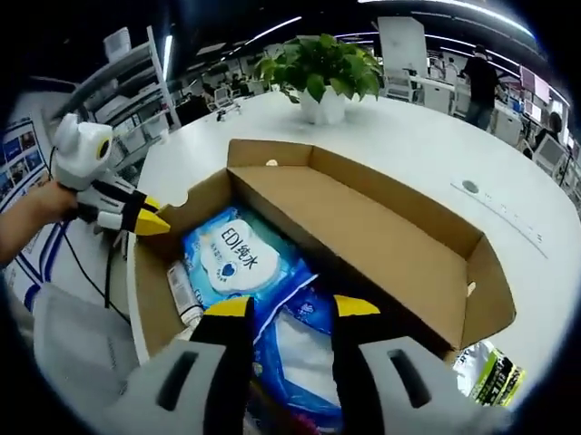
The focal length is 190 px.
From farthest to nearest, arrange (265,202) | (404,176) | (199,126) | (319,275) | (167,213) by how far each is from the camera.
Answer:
(199,126) → (404,176) → (167,213) → (265,202) → (319,275)

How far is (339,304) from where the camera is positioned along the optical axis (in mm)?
87

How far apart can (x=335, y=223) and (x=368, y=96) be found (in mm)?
968

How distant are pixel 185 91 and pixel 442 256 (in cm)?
716.8

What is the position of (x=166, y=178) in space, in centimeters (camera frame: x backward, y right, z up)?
(-50.9, -39.6, 11.3)

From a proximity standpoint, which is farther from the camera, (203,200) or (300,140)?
(300,140)

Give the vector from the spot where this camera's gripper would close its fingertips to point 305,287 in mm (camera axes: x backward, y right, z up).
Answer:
(-12, 0, -1)

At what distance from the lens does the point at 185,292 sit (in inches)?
7.05

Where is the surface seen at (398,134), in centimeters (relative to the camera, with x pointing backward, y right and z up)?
(-42.7, 29.2, 21.7)

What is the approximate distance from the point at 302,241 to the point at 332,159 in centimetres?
18.6

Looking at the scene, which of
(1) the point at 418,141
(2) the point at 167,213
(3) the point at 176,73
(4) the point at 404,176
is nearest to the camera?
(2) the point at 167,213

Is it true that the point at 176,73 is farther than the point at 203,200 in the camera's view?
Yes

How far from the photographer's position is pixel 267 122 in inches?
26.24

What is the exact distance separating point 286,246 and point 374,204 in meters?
0.13

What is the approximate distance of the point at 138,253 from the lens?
0.526 ft

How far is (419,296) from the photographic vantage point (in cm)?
9.0

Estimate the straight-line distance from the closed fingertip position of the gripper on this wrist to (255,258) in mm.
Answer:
70

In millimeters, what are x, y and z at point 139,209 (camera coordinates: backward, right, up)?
(-175, -181, 5)

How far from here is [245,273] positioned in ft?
0.56

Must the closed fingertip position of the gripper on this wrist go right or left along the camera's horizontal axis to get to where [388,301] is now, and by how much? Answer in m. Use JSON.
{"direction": "right", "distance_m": 0.045}

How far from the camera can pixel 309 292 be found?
0.14m

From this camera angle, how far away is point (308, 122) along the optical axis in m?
0.58

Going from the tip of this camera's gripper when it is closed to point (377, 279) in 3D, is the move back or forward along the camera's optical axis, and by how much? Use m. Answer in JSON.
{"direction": "back", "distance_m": 0.028}

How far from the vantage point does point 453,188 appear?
0.25 m

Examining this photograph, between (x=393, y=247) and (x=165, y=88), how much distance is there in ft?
7.22

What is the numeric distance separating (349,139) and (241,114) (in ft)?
2.34

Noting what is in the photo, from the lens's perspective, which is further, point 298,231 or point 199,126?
point 199,126
